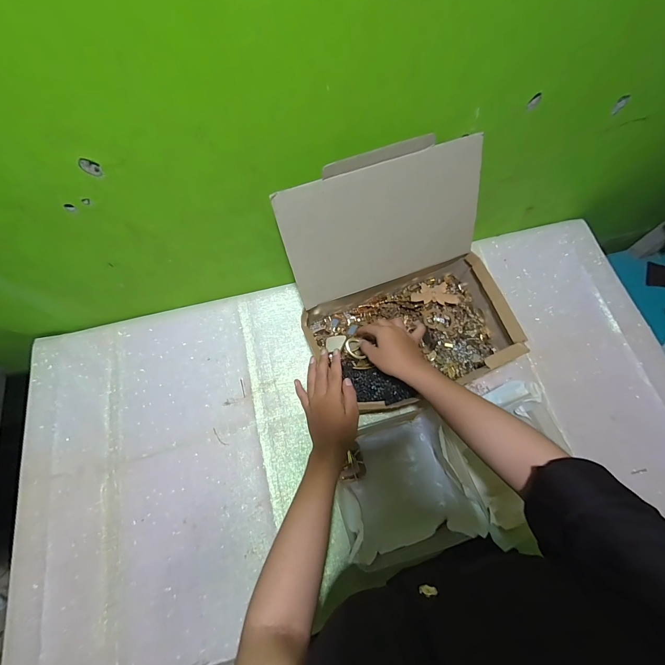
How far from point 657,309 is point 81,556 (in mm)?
1295

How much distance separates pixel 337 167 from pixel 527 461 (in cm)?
42.5

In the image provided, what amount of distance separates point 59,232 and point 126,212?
0.339ft

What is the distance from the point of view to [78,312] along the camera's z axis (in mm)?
621

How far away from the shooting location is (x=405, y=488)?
20.81 inches

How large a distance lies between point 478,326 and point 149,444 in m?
0.651

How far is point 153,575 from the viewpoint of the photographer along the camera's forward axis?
515mm

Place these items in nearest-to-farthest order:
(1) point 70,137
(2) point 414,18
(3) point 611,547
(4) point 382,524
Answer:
(3) point 611,547, (2) point 414,18, (1) point 70,137, (4) point 382,524

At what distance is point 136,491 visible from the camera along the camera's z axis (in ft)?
1.841

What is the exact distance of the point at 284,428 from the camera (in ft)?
1.927

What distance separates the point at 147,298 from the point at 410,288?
525 mm

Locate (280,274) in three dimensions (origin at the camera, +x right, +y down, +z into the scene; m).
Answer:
(-0.106, -0.117, 0.659)

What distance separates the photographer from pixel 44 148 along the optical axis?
0.343m

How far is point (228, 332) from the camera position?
0.663m

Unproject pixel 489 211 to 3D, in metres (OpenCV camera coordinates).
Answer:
(0.336, -0.259, 0.690)

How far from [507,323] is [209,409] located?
0.553 meters

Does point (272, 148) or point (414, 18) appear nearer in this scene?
point (414, 18)

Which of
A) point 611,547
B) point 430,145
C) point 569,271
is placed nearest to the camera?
point 611,547

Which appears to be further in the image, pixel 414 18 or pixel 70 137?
pixel 70 137

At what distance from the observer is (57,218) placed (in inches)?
16.98

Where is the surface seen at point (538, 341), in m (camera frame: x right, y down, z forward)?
(0.404, 0.019, 0.625)

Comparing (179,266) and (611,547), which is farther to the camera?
(179,266)

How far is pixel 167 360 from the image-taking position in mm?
648
